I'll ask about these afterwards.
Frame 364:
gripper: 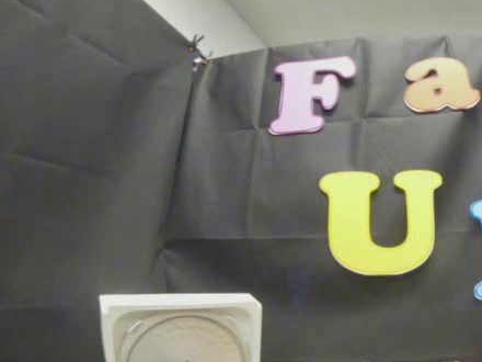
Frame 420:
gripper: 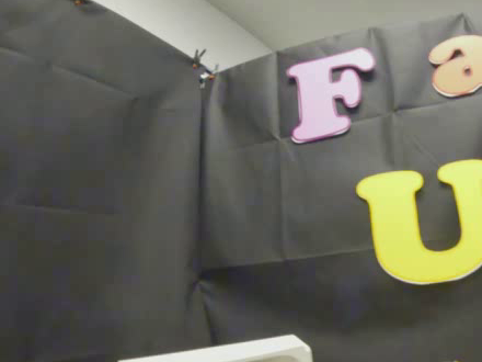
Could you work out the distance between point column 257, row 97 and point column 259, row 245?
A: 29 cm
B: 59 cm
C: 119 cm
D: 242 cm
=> B
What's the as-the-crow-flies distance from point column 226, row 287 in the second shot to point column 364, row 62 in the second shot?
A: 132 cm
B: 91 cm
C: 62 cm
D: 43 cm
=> B
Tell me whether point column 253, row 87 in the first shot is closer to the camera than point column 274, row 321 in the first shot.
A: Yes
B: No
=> B
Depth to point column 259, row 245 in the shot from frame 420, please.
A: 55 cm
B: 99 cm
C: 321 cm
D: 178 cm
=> B
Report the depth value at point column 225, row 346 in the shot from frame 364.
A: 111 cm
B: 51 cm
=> B
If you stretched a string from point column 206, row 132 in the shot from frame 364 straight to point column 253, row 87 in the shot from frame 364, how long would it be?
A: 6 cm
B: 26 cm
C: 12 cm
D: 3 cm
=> B
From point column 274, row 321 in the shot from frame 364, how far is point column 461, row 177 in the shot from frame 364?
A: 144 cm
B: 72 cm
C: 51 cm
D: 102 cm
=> B
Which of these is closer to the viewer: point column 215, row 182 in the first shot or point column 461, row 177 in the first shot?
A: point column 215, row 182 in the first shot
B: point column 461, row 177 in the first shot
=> B
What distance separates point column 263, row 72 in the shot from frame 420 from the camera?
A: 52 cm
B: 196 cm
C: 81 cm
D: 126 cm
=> D
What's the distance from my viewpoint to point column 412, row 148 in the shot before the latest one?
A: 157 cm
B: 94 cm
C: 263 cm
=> B
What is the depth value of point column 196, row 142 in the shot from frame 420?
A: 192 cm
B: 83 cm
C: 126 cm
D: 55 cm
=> C
